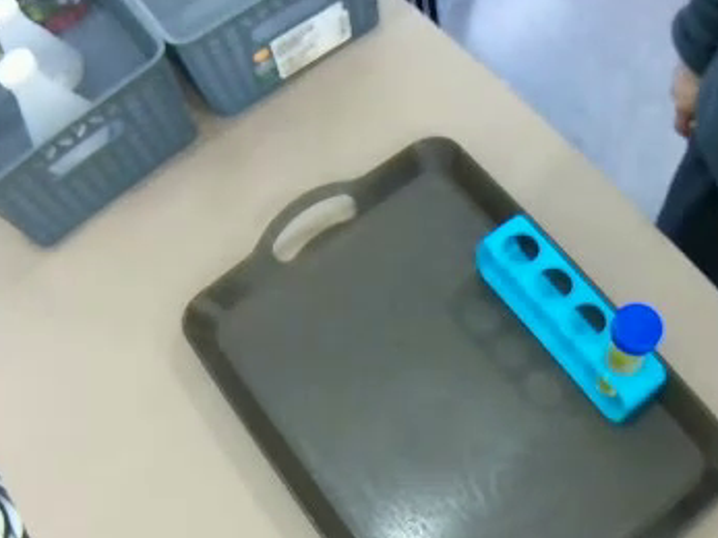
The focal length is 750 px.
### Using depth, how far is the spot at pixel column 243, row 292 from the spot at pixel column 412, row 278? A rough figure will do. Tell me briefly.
Roughly 6 inches in a straight line.

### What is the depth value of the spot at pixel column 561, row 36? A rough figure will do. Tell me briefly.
About 74 inches.

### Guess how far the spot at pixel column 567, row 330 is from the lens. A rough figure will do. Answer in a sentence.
The depth is 21 inches.

